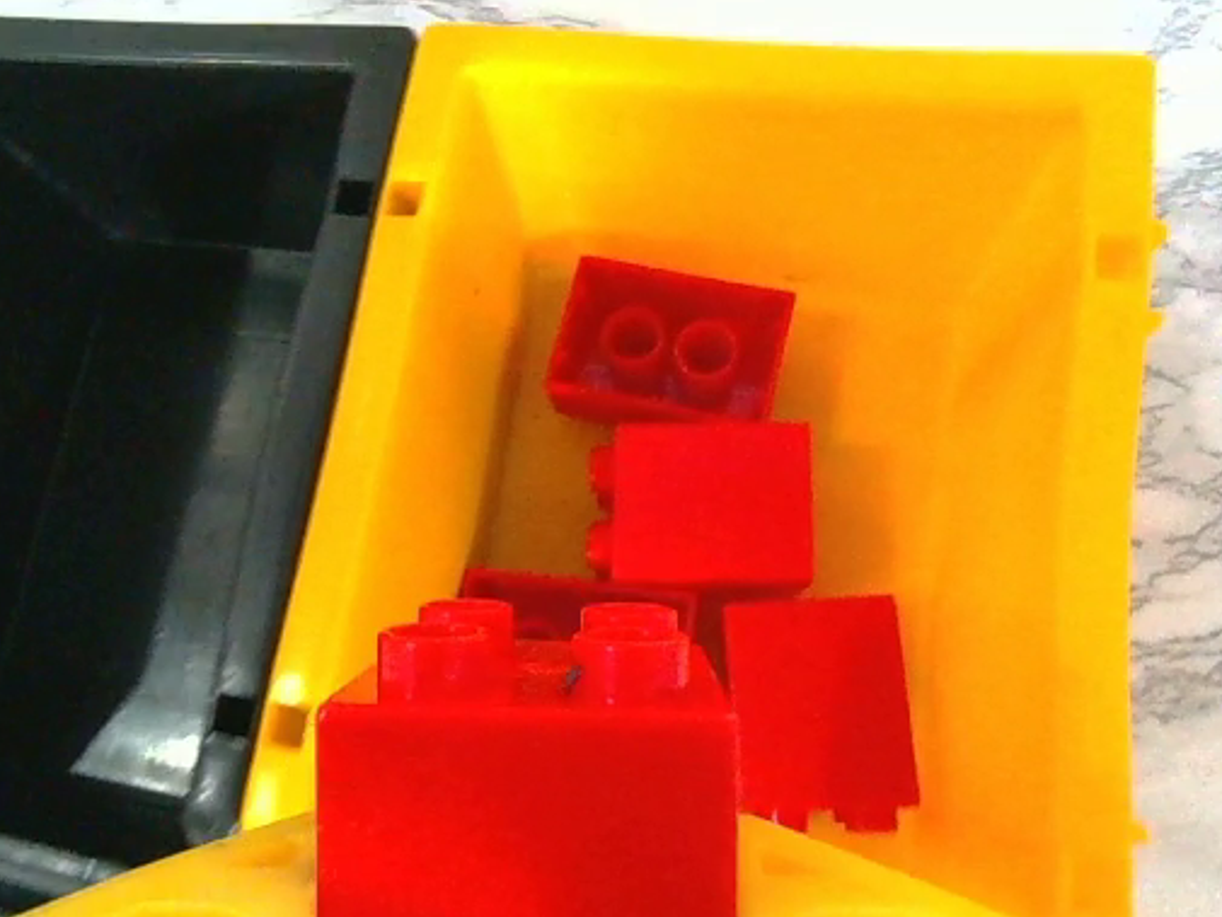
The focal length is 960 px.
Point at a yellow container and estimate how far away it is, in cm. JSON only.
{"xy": [1007, 395], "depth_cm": 17.0}
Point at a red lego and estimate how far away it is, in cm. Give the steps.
Location: (528, 855)
Endpoints: (318, 861), (734, 861)
Apparent span = 734 - 318 = 416 px
Real span ≈ 2.9 cm
Depth = focal length * real span / apparent span = 960 * 2.9 / 416 = 6.7 cm
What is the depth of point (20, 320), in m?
0.235
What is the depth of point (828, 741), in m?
0.172
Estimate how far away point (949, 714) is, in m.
0.174
